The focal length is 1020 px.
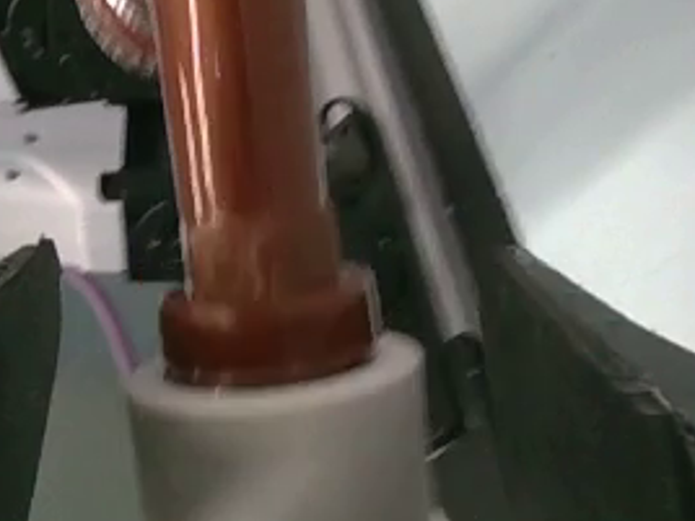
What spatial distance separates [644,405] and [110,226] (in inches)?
12.83

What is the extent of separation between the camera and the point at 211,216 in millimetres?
119

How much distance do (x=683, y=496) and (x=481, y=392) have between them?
13.78 inches

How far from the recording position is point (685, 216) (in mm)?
386

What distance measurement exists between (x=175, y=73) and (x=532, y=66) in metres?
0.377

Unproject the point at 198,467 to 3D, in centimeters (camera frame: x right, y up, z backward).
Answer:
(-1.6, -2.2, -11.3)

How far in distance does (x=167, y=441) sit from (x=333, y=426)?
0.063ft

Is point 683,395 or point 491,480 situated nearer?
point 683,395

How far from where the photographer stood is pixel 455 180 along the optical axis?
0.489 m

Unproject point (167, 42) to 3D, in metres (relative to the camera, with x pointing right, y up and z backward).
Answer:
(-0.022, 0.026, -0.119)

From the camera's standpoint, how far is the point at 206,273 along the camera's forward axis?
11.9cm

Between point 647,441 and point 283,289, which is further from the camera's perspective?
point 283,289

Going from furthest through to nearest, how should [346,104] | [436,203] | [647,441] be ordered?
[346,104] → [436,203] → [647,441]

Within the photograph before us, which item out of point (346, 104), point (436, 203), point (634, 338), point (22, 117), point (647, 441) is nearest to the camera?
point (647, 441)

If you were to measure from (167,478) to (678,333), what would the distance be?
0.292 meters

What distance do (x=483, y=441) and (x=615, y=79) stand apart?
161 millimetres

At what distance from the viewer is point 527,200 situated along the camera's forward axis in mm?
450

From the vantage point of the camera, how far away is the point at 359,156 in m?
0.504

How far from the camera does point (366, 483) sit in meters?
0.114

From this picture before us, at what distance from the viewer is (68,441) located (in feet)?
1.928

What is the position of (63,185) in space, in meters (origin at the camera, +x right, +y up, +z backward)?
(-0.109, 0.029, -0.381)

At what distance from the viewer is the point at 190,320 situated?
11.8cm

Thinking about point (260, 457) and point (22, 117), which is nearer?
point (260, 457)
